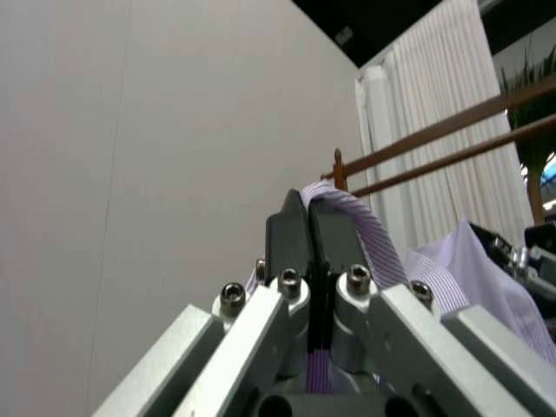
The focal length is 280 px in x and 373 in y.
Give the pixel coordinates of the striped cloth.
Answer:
[372, 234]

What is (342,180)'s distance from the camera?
963mm

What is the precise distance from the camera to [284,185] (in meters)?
0.882
